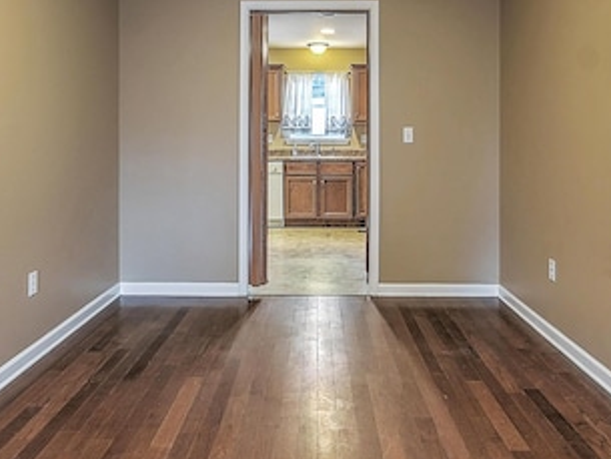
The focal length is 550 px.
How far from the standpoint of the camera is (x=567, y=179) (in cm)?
280

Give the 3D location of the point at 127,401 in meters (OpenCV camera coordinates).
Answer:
(-0.75, 0.71, 2.49)

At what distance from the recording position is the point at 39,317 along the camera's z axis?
115 inches

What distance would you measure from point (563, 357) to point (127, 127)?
3.09 m

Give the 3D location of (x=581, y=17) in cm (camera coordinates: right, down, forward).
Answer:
(135, -104, 253)

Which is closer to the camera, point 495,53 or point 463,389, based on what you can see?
point 463,389

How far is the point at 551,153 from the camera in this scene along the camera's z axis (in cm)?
297

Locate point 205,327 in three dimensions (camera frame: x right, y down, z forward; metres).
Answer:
(-0.59, 0.56, 3.40)

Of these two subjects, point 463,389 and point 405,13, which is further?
point 405,13

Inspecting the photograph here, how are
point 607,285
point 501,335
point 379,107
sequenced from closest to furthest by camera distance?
point 607,285 < point 501,335 < point 379,107

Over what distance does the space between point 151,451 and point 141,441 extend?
90 millimetres

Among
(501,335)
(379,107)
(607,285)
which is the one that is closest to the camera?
(607,285)

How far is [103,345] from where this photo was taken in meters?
3.13

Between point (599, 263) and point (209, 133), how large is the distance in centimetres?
257

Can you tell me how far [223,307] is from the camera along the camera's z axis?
150 inches

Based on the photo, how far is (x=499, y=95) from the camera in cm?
375

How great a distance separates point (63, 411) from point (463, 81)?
3.08m

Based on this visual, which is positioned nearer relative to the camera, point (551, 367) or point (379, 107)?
point (551, 367)

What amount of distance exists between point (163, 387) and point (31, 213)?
1.07 meters

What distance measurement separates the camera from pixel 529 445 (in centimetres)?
209

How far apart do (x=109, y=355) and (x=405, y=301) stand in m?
1.93

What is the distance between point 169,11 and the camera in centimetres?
372

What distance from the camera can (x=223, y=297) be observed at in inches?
158
